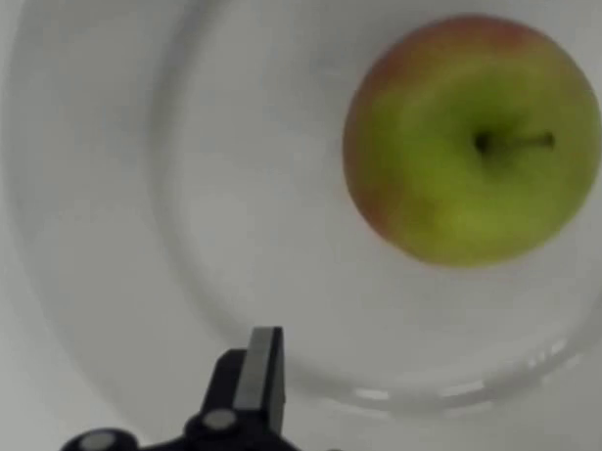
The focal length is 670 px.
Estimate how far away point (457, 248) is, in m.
0.193
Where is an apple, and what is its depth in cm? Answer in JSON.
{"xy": [473, 121], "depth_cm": 17.9}
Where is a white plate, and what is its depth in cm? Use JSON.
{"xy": [208, 28], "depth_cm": 20.5}
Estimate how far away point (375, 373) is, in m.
0.240
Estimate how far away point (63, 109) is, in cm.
20.1
